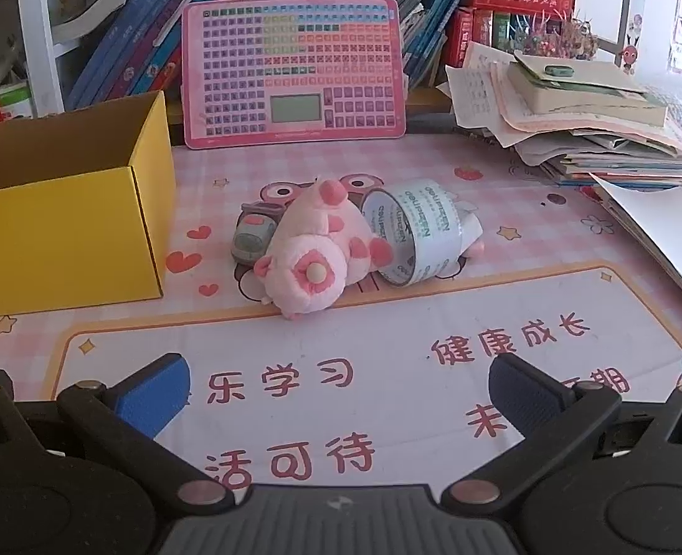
> For my depth test, please say which of the surface at (259, 53) and the surface at (413, 481) is the farther object.
the surface at (259, 53)
> How far is the surface at (447, 73) from me, looking through this camera?
~655 mm
> how much behind the surface at (255, 437) is the surface at (555, 290)
~115 mm
